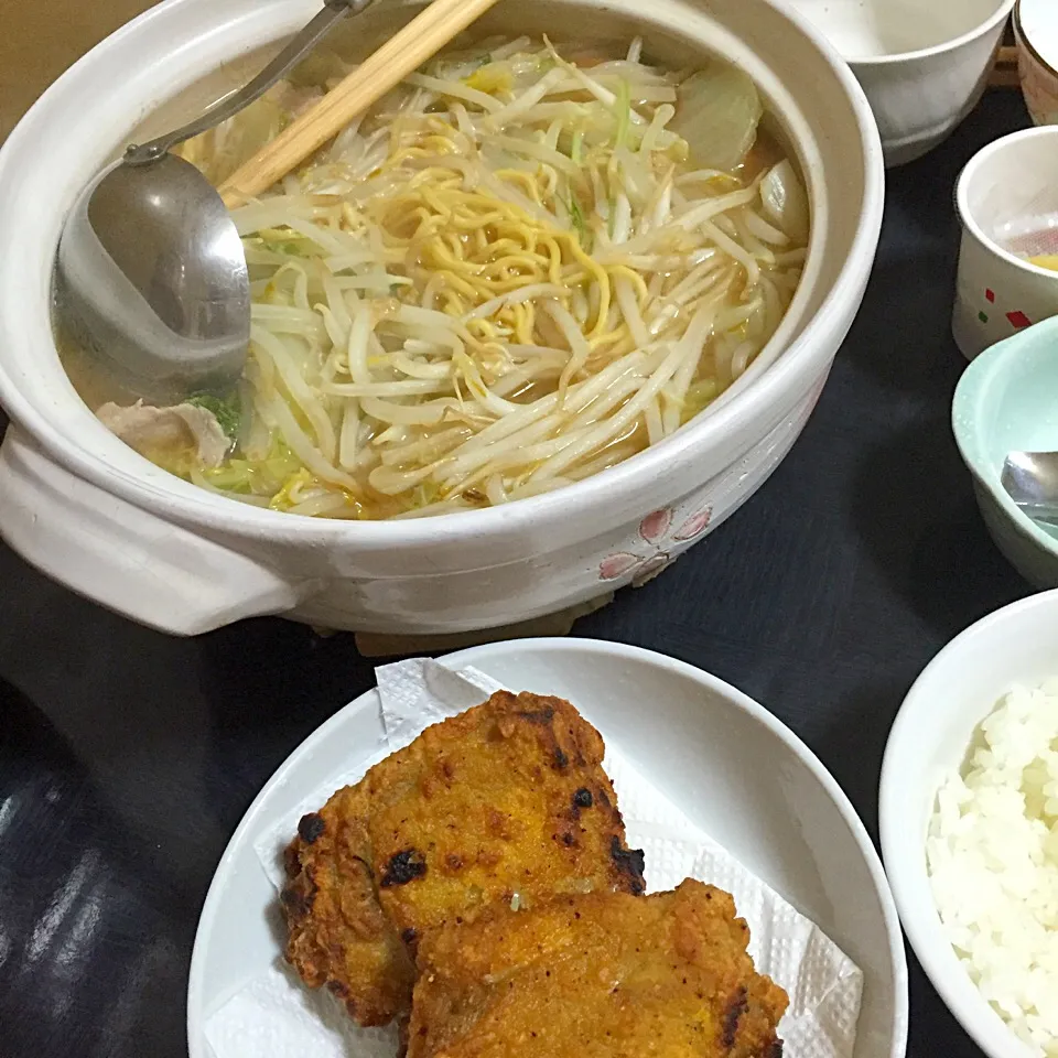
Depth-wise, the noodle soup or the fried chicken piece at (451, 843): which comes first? fried chicken piece
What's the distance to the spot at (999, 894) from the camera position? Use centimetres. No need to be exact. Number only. 45
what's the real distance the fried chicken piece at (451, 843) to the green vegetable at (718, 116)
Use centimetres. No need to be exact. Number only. 26
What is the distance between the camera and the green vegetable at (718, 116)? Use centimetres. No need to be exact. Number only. 52
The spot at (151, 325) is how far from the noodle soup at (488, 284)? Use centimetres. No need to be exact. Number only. 11
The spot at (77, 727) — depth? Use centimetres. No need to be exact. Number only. 53
